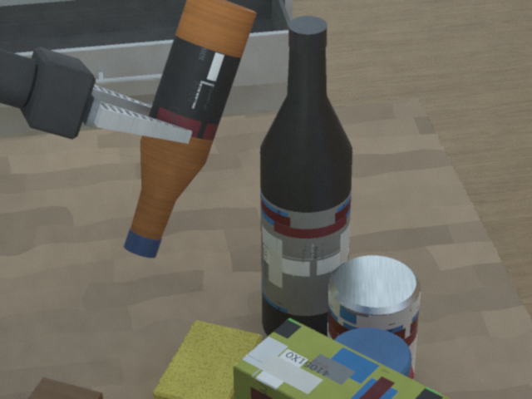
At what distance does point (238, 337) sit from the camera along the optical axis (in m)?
1.125

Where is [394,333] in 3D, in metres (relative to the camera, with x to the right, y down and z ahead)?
(0.102, 0.107, 1.050)

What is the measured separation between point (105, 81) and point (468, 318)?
55.02 inches

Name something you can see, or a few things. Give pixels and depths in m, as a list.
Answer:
- bottle (303, 189): 1.058 m

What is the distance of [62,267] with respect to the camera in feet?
4.120

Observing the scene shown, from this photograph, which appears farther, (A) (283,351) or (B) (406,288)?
(B) (406,288)

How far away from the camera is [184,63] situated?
1107mm

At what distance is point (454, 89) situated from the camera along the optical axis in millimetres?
3310

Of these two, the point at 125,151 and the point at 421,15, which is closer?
the point at 125,151

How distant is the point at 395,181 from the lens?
1367 mm

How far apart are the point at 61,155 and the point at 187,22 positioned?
35.5 cm

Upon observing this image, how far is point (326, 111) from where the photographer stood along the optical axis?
3.429 feet

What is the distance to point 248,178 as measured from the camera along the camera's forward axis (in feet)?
4.508

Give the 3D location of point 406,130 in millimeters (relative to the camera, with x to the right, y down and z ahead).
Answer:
(154, -76, 1447)

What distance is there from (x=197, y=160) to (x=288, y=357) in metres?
0.331

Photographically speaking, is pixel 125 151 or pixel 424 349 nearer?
pixel 424 349

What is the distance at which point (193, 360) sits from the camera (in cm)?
110.3

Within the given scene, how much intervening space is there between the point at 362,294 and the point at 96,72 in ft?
5.002
